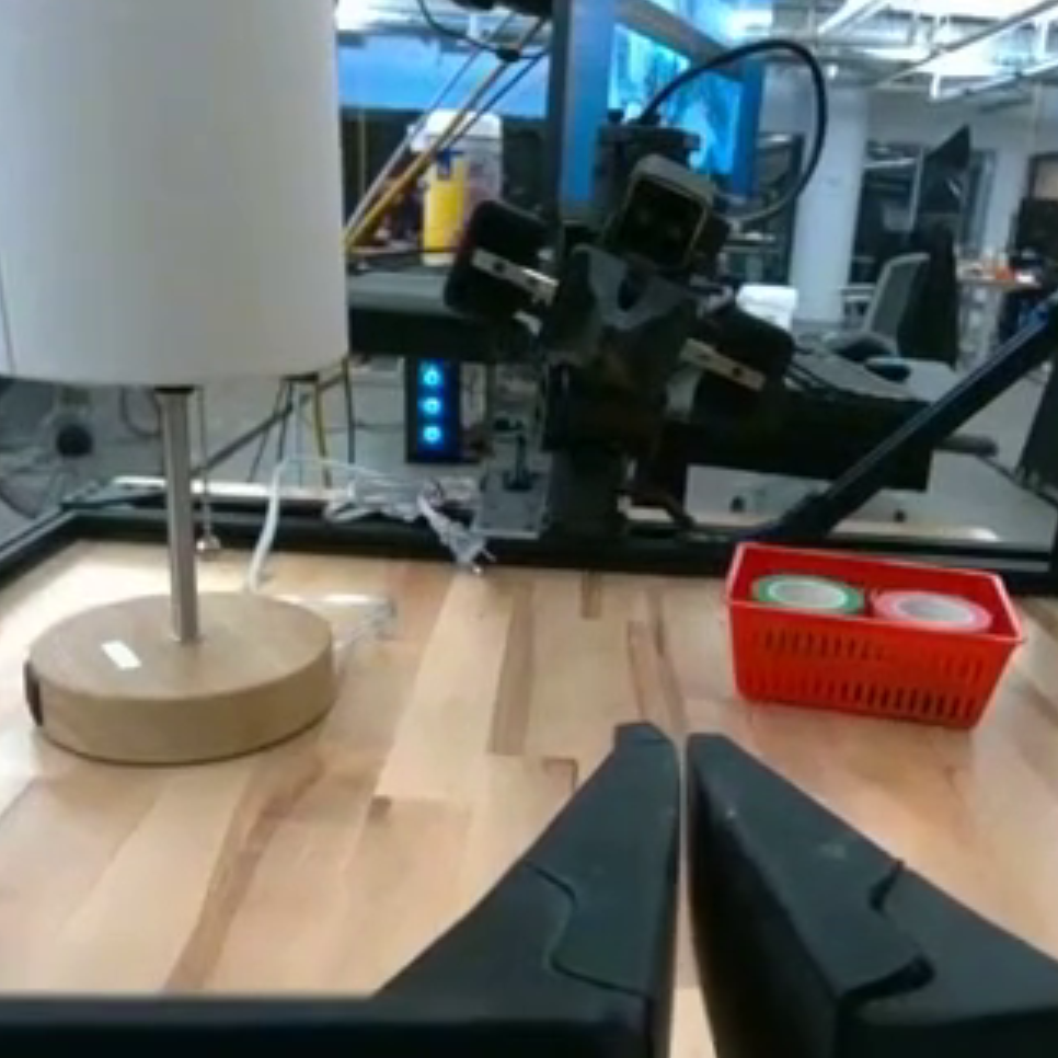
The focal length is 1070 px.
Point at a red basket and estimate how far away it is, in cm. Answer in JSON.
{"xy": [872, 658], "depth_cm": 57.7}
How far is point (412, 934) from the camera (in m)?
0.399
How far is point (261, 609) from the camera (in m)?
0.584
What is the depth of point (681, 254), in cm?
58.2
